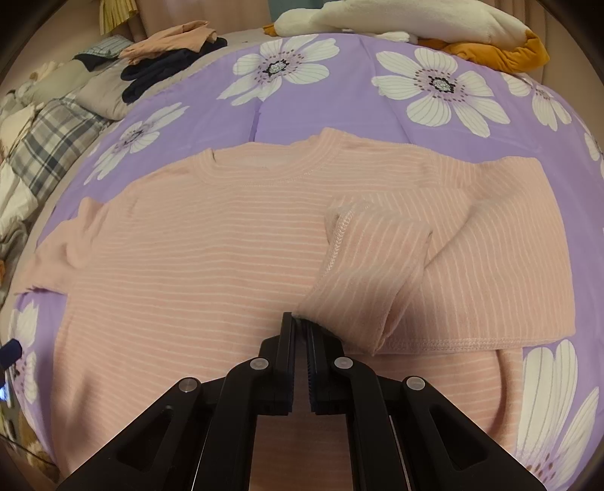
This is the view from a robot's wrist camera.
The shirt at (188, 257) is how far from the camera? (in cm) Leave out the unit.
14.9
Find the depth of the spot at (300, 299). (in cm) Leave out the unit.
12.3
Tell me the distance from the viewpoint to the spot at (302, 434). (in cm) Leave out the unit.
8.8
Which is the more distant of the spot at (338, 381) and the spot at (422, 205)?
spot at (422, 205)
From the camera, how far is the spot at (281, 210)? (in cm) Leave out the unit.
15.9
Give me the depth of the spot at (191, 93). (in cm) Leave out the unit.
38.7
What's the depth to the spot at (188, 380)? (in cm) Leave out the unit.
6.5
